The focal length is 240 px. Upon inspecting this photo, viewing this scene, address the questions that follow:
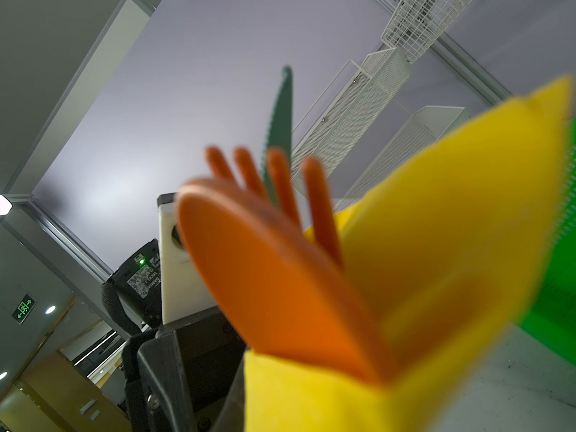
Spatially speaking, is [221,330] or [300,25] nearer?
[221,330]

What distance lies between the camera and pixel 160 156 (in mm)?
655

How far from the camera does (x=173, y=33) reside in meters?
0.623

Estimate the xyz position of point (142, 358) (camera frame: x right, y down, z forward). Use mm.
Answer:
(-78, 70, 125)

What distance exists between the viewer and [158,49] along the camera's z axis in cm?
62.7

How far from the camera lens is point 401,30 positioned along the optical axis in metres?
0.482

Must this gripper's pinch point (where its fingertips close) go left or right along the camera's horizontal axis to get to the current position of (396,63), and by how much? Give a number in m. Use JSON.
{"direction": "right", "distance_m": 0.217}

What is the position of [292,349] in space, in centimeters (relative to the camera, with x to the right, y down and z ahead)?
(0.1, 3.6, 7.1)

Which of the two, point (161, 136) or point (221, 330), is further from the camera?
point (161, 136)

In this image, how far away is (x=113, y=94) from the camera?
0.642 m

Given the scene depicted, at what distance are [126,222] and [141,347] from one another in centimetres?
67.2

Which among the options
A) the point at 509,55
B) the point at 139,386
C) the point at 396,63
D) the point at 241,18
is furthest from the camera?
the point at 241,18

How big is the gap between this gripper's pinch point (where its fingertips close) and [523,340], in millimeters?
396

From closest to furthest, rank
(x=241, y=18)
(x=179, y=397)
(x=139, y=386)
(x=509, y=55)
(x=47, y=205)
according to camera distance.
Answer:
(x=179, y=397)
(x=139, y=386)
(x=509, y=55)
(x=241, y=18)
(x=47, y=205)

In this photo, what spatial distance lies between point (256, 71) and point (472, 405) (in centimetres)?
72.7

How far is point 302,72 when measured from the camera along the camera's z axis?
0.625 metres

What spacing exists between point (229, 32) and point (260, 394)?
0.759m

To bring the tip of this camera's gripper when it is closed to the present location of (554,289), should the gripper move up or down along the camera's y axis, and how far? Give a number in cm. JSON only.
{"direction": "down", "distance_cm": 4.0}

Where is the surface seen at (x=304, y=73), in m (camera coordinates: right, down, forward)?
(0.041, -0.346, 0.626)

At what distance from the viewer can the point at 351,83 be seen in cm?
60.7

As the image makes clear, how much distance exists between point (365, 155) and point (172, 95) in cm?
54.2

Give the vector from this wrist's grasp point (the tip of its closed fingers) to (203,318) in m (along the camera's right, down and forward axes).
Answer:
(-0.047, 0.013, 0.057)

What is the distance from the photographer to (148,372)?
0.391 ft

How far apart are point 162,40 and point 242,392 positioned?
0.811m

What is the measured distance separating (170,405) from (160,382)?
0.014 m

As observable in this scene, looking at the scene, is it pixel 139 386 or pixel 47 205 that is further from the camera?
pixel 47 205

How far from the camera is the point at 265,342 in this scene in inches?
3.07
